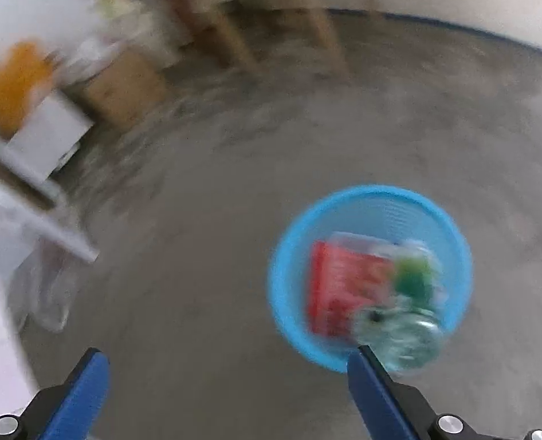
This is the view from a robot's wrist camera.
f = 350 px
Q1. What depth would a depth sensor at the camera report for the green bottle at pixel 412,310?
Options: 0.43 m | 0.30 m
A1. 0.30 m

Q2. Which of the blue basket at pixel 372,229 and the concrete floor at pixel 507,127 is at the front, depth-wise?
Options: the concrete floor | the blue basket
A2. the blue basket

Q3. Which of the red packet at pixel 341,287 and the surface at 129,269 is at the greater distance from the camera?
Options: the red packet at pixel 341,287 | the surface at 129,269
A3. the surface at 129,269

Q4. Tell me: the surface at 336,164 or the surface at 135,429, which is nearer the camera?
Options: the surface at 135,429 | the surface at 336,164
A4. the surface at 135,429

